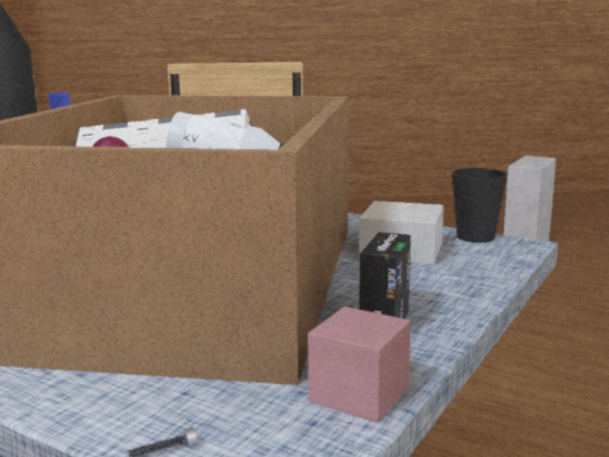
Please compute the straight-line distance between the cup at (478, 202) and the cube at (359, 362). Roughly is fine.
41 centimetres
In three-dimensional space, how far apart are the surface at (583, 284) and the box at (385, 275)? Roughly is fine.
231 centimetres
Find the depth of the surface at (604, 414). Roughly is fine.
175 centimetres
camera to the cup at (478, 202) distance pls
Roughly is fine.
80 centimetres
